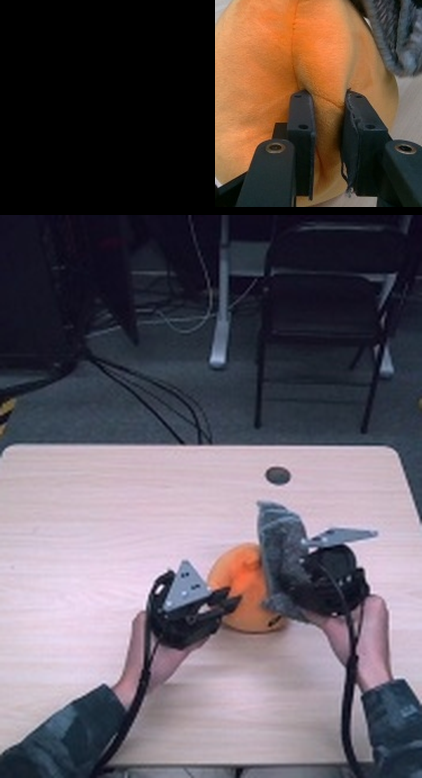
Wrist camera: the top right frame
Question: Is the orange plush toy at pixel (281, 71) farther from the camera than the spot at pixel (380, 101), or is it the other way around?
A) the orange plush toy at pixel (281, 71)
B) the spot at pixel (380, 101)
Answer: B

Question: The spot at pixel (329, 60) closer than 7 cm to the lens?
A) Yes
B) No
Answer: B

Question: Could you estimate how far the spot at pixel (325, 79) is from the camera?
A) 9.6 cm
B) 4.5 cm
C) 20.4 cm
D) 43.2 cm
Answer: A

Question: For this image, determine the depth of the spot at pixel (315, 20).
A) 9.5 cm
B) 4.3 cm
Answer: A

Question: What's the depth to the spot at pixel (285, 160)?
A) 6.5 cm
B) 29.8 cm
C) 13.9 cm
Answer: A

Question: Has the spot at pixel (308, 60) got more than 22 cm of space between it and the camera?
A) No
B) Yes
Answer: A

